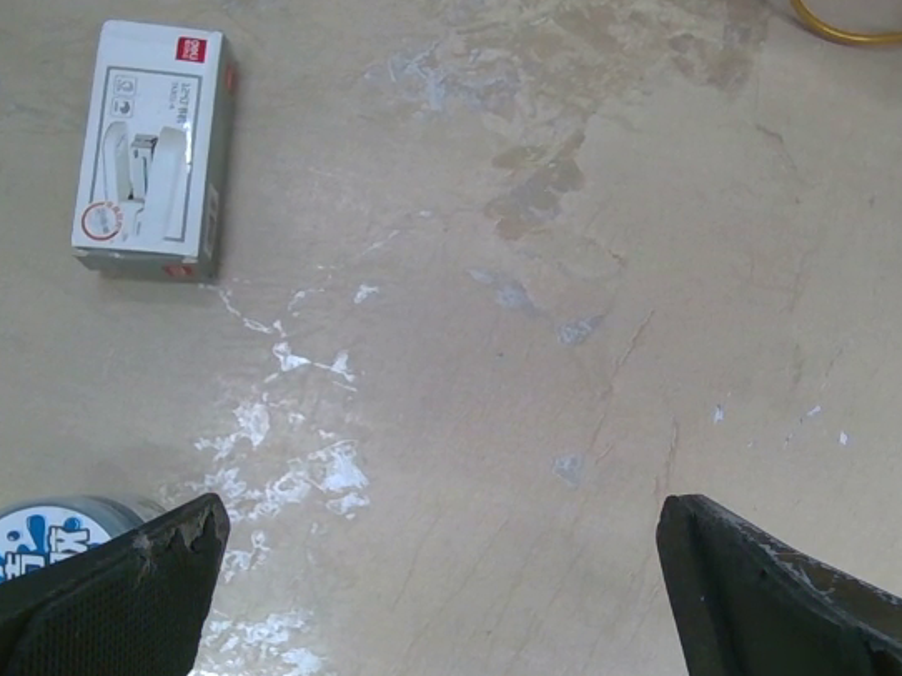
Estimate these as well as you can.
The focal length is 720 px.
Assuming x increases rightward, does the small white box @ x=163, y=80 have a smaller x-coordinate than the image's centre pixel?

yes

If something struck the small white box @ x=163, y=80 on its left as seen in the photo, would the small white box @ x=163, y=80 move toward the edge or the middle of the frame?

the middle

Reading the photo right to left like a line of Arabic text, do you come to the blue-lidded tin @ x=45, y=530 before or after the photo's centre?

after

